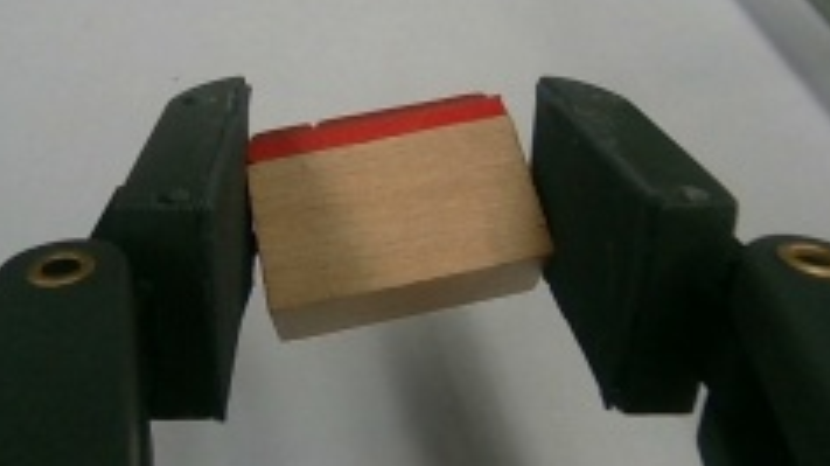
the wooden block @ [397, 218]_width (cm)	3.2
